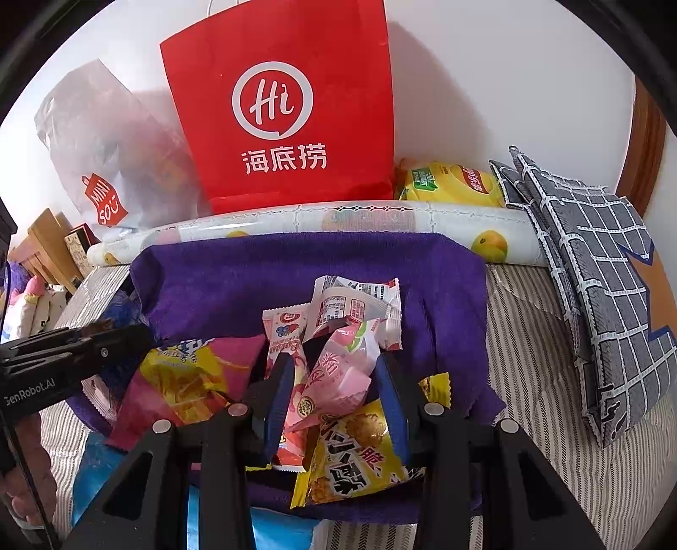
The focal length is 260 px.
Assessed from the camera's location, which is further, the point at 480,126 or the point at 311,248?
the point at 480,126

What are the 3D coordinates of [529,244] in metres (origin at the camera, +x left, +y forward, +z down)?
(-0.193, 0.201, -0.049)

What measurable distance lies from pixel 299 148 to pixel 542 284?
0.930ft

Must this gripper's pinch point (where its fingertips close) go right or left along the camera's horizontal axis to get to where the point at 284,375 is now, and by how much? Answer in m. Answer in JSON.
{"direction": "left", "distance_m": 0.020}

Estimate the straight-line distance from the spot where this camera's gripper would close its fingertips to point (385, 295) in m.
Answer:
0.088

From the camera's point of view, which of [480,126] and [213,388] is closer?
[213,388]

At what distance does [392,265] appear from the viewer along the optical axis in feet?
0.718

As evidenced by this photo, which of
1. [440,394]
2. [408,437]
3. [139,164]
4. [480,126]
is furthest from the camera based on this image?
[480,126]

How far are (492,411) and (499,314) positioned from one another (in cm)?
11.4

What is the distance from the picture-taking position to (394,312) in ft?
0.627

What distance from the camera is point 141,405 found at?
0.355 ft

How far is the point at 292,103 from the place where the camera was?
18.9 centimetres

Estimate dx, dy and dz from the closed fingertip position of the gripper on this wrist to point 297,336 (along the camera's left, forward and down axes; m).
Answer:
(0.026, 0.041, -0.008)

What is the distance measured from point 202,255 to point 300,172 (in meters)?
0.135

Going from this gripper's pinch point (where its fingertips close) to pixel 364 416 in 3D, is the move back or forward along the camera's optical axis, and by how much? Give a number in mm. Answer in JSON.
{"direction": "back", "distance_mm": 20}

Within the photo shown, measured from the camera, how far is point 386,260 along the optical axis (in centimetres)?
22.0

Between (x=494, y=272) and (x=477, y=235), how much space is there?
4.7cm

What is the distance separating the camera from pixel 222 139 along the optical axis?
8.82 inches

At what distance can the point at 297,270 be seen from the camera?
23.7cm

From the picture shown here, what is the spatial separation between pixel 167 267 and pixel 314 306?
0.196m

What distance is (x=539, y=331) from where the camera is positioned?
0.174 m

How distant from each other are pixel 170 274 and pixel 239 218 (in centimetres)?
10.9

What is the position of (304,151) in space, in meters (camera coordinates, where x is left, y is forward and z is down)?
(0.029, 0.227, -0.139)

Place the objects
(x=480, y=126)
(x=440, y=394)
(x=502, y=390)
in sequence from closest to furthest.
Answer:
1. (x=440, y=394)
2. (x=502, y=390)
3. (x=480, y=126)

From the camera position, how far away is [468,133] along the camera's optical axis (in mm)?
268

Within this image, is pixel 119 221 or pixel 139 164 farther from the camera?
pixel 119 221

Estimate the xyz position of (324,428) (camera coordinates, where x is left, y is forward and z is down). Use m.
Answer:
(0.005, 0.114, 0.065)
